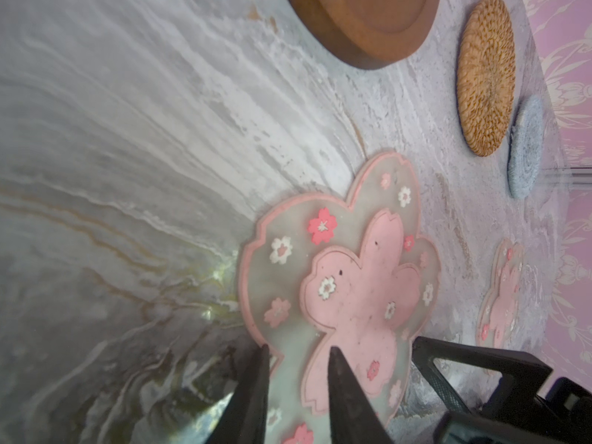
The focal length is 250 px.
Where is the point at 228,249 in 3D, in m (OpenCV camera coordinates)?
(-0.023, 0.009, 0.085)

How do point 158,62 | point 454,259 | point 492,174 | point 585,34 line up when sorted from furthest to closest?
point 585,34 → point 492,174 → point 454,259 → point 158,62

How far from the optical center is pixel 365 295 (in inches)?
5.11

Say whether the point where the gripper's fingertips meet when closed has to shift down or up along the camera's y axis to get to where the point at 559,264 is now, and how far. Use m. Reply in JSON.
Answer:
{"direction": "down", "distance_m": 0.042}

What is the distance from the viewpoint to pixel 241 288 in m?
0.090

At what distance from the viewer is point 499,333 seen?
11.78 inches

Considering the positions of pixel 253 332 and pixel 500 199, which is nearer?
pixel 253 332

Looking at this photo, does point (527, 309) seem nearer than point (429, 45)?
No

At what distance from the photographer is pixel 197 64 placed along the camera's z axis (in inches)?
2.86

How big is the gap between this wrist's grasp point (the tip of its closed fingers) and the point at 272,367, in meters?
0.013

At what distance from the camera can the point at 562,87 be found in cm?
35.9

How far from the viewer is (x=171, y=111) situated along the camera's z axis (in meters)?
0.070

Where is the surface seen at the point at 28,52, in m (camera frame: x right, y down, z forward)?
(-0.057, -0.034, 0.053)

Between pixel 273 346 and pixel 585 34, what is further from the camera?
pixel 585 34

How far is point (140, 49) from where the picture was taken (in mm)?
64

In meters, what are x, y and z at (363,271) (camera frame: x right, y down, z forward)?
(0.034, 0.023, 0.127)

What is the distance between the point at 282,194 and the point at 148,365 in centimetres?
6.6

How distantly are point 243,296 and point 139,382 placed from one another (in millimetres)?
36

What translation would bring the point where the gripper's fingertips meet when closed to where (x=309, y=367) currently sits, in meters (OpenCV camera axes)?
(0.006, 0.011, 0.017)

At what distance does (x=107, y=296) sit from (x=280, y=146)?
68mm

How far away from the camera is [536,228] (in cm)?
37.7

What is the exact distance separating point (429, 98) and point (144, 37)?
0.151 meters

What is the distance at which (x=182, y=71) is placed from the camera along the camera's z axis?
0.232ft

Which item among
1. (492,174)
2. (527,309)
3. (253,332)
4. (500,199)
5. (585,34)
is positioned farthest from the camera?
(527,309)

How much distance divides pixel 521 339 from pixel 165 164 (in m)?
0.554

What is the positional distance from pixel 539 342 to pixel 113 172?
29.01 inches

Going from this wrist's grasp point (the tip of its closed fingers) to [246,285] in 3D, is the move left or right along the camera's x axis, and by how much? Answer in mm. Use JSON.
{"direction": "left", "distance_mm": 18}
